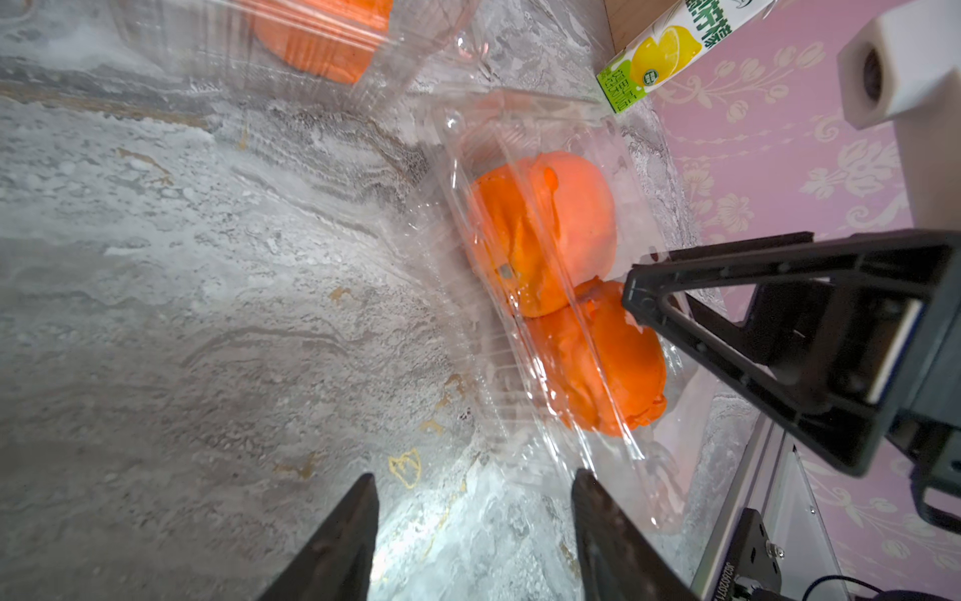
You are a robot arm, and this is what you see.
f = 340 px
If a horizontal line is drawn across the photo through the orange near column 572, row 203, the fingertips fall below it.
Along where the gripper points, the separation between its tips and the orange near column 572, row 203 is 0.085 m.
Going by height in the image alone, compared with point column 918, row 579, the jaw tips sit higher.
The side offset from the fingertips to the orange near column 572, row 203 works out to 0.041 m right.
